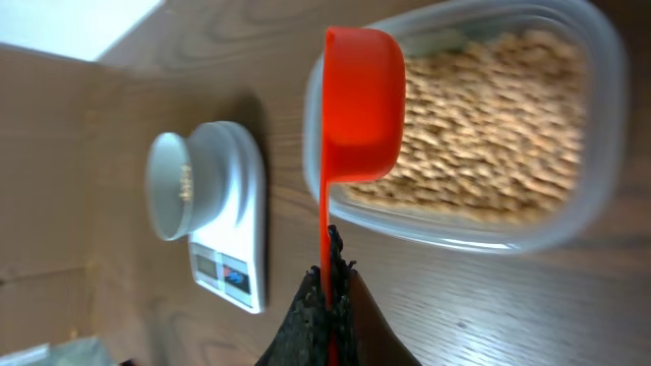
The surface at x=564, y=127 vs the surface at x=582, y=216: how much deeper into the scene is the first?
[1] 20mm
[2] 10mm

[1]

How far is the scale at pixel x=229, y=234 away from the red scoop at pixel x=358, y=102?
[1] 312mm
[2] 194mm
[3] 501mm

[1]

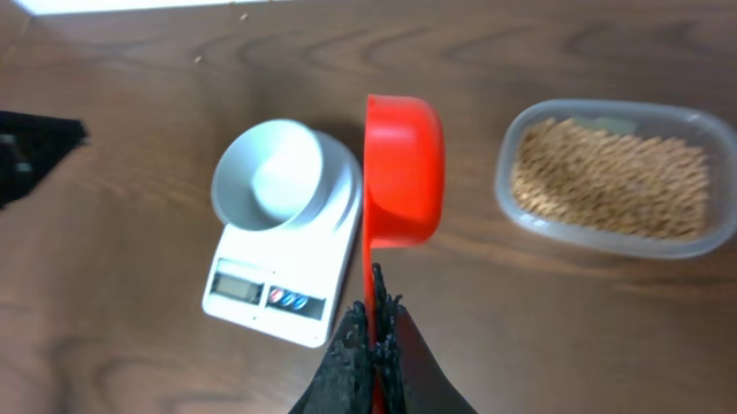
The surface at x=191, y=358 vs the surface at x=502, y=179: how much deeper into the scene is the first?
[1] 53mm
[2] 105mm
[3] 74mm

[2]

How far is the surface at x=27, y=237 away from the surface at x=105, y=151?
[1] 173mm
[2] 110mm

[1]

